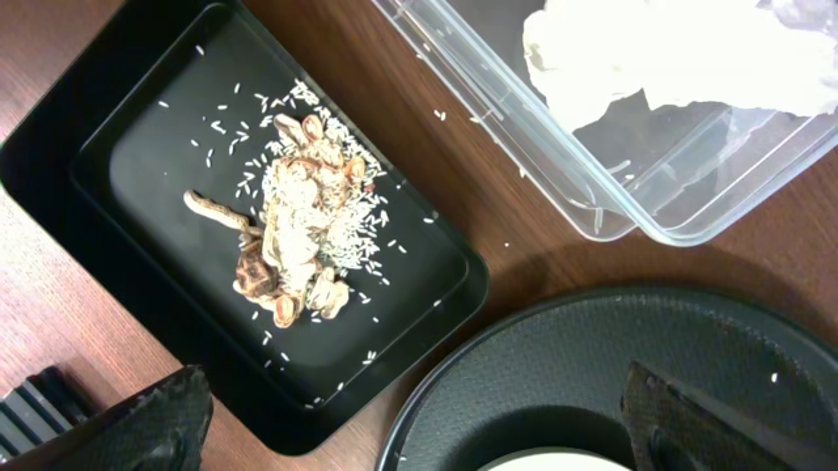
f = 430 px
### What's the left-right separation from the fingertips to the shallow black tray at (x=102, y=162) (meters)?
To be in line with the shallow black tray at (x=102, y=162), the fingertips should slide 0.22 meters left.

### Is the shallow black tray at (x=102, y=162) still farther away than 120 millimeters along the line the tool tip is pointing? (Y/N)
Y

